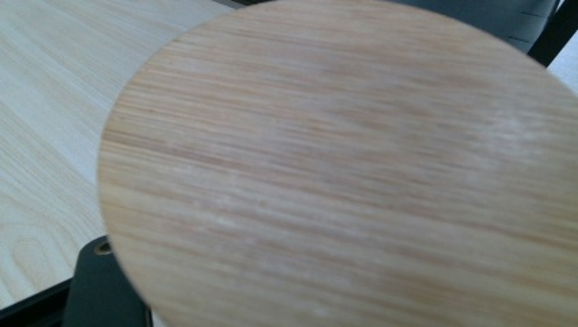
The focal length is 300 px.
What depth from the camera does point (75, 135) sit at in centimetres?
15.8

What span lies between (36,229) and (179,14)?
188 mm

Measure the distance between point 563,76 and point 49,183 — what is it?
11.62 inches

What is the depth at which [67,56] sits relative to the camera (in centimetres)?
20.5

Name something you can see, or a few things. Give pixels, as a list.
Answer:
- wooden lid (341, 169)

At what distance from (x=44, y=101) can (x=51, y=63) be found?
4.2 cm

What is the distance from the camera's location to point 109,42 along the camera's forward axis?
21.4 cm

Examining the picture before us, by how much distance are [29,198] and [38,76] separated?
0.331 ft

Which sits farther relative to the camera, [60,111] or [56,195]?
[60,111]

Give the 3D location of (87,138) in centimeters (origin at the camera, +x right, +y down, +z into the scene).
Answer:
(-10.7, -1.4, 15.7)

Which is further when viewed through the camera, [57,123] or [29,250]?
[57,123]

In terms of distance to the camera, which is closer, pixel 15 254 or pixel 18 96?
pixel 15 254

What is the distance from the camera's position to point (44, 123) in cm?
16.5

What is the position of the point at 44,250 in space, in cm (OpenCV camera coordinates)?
(-10.0, 3.5, 12.0)

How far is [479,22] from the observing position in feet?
0.67

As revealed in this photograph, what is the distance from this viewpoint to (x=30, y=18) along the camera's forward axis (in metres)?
0.24

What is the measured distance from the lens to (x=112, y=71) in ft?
0.63

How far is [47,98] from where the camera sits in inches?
6.99
